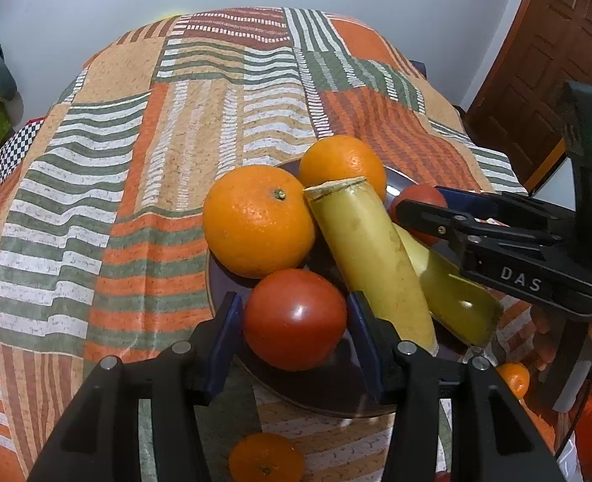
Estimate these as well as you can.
Find a round red tomato. Give the pixel, then the depth in cm. Return JSON.

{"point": [295, 319], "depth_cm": 9.9}

From where this photo was taken, how far away is the striped patchwork bedspread located at (x=128, y=171) (cm)? Return JSON.

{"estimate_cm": 19.4}

Where in the image can you see a dark purple round plate? Return JSON.

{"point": [317, 386]}

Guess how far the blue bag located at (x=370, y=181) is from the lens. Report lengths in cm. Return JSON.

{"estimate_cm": null}

